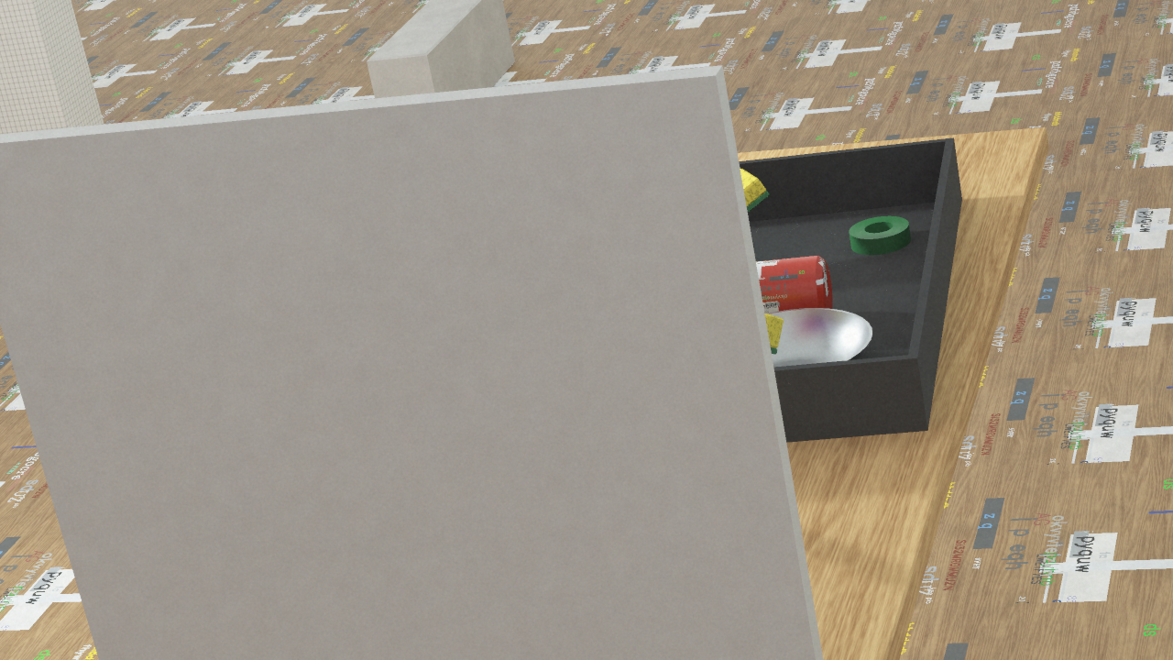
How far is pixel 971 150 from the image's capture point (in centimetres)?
307.0

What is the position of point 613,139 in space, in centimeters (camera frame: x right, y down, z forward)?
(1.7, -12.2, 163.6)

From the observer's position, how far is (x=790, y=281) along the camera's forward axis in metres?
2.63

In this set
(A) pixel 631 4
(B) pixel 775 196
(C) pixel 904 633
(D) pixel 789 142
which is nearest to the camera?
(C) pixel 904 633

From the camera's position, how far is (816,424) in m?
2.41

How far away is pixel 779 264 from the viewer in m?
2.64

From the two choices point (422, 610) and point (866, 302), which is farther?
point (866, 302)

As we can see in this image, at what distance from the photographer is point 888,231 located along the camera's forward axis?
2816 mm

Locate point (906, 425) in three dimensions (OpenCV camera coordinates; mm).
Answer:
(300, 90, 2393)

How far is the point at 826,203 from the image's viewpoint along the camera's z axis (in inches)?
116.19

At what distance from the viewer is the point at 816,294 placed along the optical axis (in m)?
2.62

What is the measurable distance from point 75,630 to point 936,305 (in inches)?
68.11

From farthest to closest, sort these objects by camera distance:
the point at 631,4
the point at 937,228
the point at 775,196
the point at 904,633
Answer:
the point at 631,4 > the point at 775,196 > the point at 937,228 > the point at 904,633

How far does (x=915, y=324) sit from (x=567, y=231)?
83.2 cm

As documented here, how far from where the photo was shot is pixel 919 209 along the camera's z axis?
2914mm

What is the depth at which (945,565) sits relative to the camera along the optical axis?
3499 mm

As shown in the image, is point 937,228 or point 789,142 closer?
point 937,228

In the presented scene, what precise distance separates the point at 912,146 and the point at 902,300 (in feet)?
0.94

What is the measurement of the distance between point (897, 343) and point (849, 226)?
1.143 ft

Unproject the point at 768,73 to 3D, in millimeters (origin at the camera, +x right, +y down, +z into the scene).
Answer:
(405, -571, 5699)

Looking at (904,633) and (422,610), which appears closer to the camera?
(422,610)

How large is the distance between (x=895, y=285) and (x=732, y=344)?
107.3 centimetres

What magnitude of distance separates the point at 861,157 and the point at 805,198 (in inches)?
3.26
